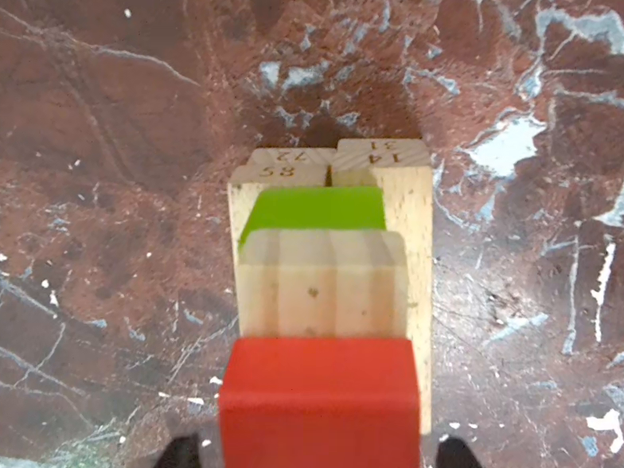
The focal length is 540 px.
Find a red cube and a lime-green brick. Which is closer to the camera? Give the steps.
Red cube: pixel (321, 399), depth ≈ 8.0 cm
Lime-green brick: pixel (283, 206), depth ≈ 11.7 cm
Comparison: 8.0 < 11.7
Answer: red cube
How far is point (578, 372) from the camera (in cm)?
17.8
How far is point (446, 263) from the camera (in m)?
0.169
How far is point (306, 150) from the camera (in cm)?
15.5
